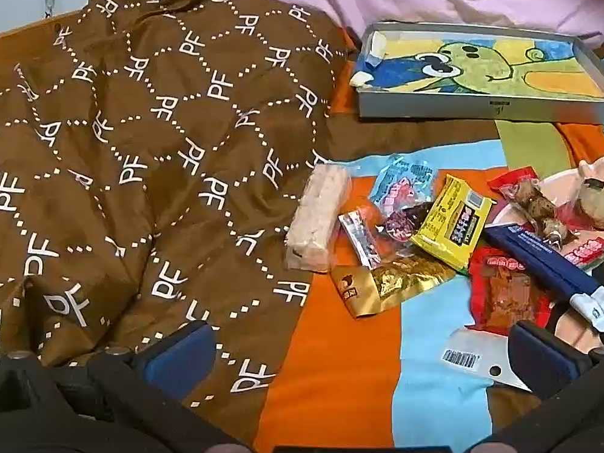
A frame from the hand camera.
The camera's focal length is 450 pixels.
Suppose a caption reads 'the yellow packet at pixel 454,222 appears on the right side of the round cake'. Is the caption correct? Answer: No
Sliding a ruler held flat across the picture from its bottom edge upward, which of the gold packet at pixel 387,286 or the round cake does the ruler reach first? Answer: The gold packet
For someone standing across from the camera and looking straight back at it, is the yellow packet at pixel 454,222 to the left or right of the pale rice bar? Answer: Left
Poking the round cake so it drifts toward the pale rice bar: right or left side, as the camera sees it? Answer: Right
In a horizontally flipped copy of this photo, which side would the red packet at pixel 509,292 be on compared with the gold packet at pixel 387,286, left or right? Answer: Left
